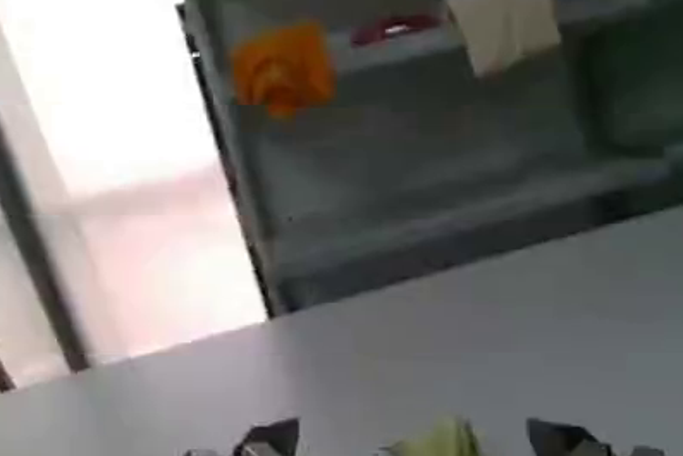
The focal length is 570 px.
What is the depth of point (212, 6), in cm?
135.2
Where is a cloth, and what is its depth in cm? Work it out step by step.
Location: (503, 12)
Edge pixels: (464, 37), (555, 7)
Span in the image = √((555 − 464)² + (37 − 7)²) = 96 px
Real span ≈ 19.5 cm
Depth = focal length × real span / span in the image = 570 × 19.5 / 96 = 115.8 cm
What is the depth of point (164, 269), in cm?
169.0
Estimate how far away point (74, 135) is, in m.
1.566
